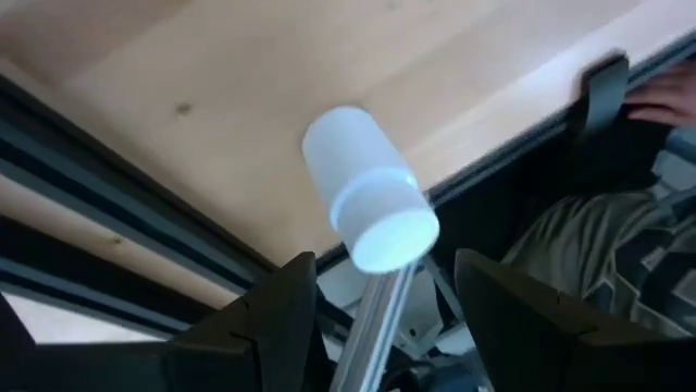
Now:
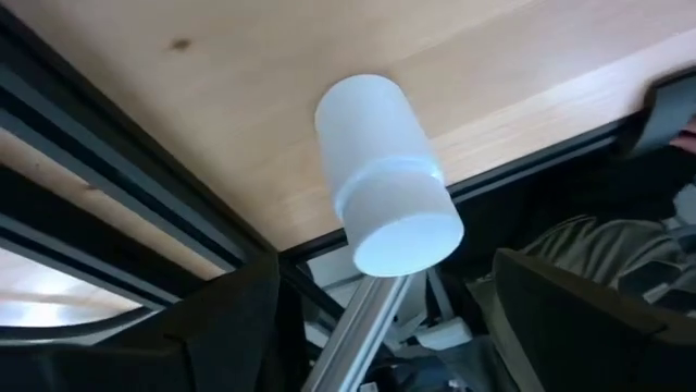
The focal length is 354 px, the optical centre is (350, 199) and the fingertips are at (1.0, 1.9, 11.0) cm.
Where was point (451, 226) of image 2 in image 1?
[426, 219]
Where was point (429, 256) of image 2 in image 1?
[414, 249]
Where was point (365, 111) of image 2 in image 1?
[343, 138]
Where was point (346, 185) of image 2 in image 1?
[337, 200]
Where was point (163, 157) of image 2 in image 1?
[178, 203]
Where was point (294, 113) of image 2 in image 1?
[283, 151]
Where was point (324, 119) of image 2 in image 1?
[309, 151]
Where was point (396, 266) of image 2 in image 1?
[388, 260]
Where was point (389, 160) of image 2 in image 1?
[368, 175]
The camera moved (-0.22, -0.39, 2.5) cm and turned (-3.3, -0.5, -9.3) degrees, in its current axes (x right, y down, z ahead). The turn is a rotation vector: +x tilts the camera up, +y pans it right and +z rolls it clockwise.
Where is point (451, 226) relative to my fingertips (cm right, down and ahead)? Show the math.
Same point in image 1: (426, 219)
Lens distortion: small
With the camera's turn undone = (426, 219) rotated by (3.3, 0.5, 9.3) degrees = (426, 211)
Shift in x = 426 - 451 = -25 px
Pixels from centre = 426 - 350 = 76 px
Depth = (focal length * move right - pixels from centre * move ahead) / shift = (354 * (-0.22) - 76 * 2.5) / (-25) = (-77.88 - 190) / (-25) = -267.88 / (-25) = 10.7 cm
Right of the camera = (x - centre x) * depth / focal length = (451 - 350) * 10.7 / 354 = 3.1 cm
Down from the camera = (y - centre y) * depth / focal length = (226 - 199) * 10.7 / 354 = 0.8 cm
Offset = (right, down, depth) - fingertips = (3.1, 0.8, 10.7) - (1.0, 1.9, 11.0) = (2.1, -1.1, -0.3) cm
Between the fingers? maybe
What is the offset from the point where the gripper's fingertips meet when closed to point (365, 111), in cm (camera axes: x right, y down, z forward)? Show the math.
Same point in image 1: (343, 138)
Lens distortion: small
With the camera's turn undone = (343, 138) rotated by (3.3, 0.5, 9.3) degrees = (358, 117)
Shift in x = 358 - 365 = -7 px, too small to triangulate
Depth by eye: about 13.6 cm
Right of the camera = (x - centre x) * depth / focal length = (365 - 350) * 13.6 / 354 = 0.6 cm
Down from the camera = (y - centre y) * depth / focal length = (111 - 199) * 13.6 / 354 = -3.4 cm
Offset = (right, down, depth) - fingertips = (0.6, -3.4, 13.6) - (1.0, 1.9, 11.0) = (-0.4, -5.3, 2.6) cm
Between the fingers? no
